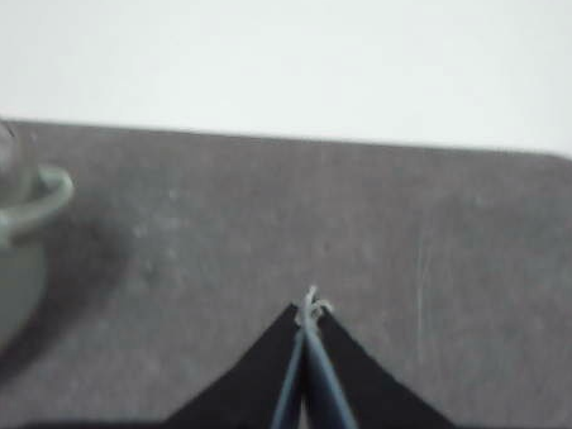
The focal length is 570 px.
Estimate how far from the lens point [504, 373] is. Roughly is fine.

42 centimetres.

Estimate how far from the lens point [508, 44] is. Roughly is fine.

71 centimetres.

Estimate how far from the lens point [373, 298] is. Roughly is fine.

49 centimetres.

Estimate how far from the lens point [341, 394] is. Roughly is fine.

9 centimetres.

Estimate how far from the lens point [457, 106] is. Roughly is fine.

76 centimetres.

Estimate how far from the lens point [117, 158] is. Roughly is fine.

70 centimetres.

